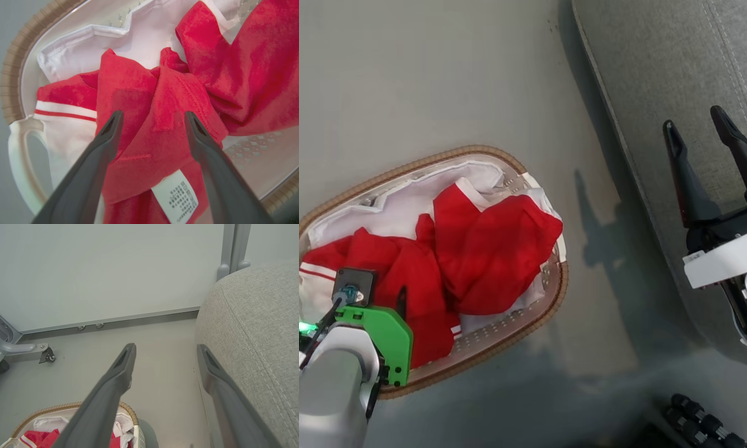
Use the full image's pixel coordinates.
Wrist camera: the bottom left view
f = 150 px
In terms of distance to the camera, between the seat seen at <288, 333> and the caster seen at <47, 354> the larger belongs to the caster.
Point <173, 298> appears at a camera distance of 64.3 cm.
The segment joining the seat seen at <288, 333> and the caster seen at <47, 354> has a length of 83.2 cm.
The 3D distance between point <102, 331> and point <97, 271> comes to 32.2 cm.
